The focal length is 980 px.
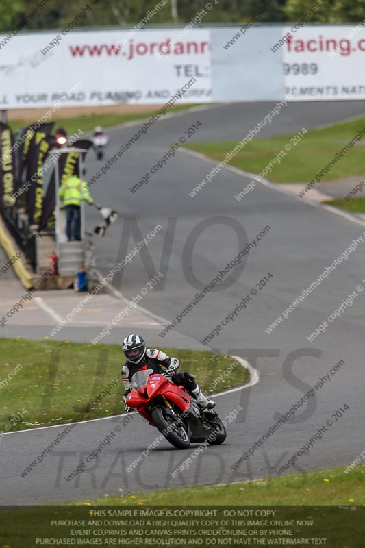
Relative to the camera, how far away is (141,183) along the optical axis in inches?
1570

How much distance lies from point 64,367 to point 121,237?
14552 millimetres

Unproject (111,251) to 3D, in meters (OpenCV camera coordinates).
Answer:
(-2.09, -0.66, 28.94)

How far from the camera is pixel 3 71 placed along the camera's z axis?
28766mm

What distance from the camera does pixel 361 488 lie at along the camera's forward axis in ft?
30.9

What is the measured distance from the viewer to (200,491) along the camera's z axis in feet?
30.9

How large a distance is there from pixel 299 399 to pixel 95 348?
521cm

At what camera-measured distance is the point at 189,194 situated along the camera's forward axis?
1459 inches

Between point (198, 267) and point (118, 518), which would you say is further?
point (198, 267)

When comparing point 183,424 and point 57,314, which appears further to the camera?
point 57,314

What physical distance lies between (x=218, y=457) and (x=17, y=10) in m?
65.0

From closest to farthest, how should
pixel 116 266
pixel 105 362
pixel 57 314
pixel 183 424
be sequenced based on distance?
1. pixel 183 424
2. pixel 105 362
3. pixel 57 314
4. pixel 116 266

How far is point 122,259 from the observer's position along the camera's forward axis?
91.4 ft

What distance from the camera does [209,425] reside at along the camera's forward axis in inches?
457

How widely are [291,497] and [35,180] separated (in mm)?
19884

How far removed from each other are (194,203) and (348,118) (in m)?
26.3

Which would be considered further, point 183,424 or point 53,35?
point 53,35

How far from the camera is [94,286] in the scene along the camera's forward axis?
24812 millimetres

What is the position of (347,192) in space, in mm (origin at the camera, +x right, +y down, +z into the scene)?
(6104, -3001, 36125)

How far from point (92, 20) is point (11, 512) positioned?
73.2m

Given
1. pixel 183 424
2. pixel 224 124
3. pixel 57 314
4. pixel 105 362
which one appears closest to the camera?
pixel 183 424

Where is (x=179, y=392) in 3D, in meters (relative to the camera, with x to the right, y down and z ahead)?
(-0.03, 1.39, 11.51)

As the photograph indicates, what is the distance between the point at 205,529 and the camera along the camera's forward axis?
814 centimetres
